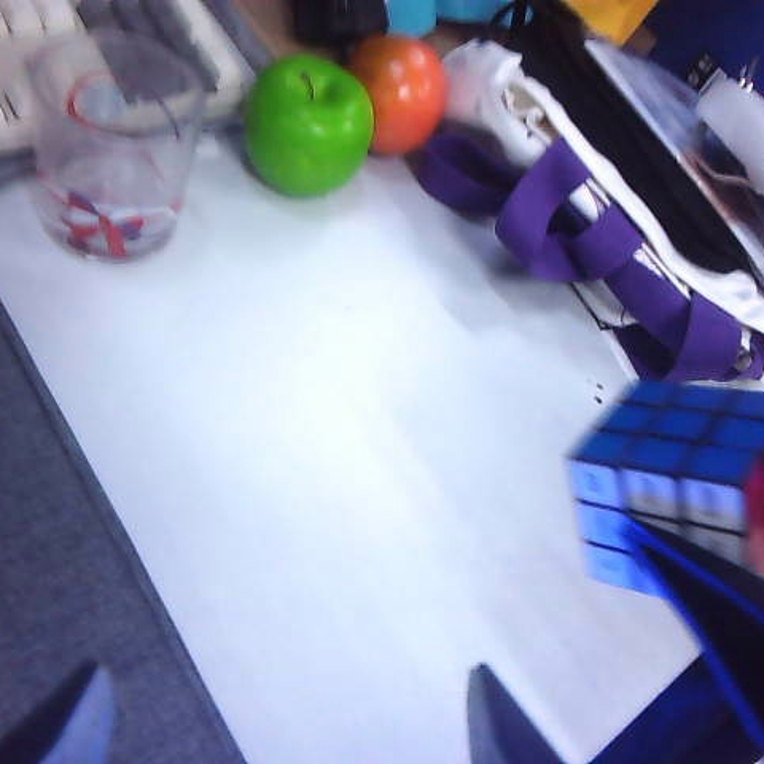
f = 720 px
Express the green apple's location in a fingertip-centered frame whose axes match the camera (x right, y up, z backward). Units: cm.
[-1.8, 19.9, -32.6]
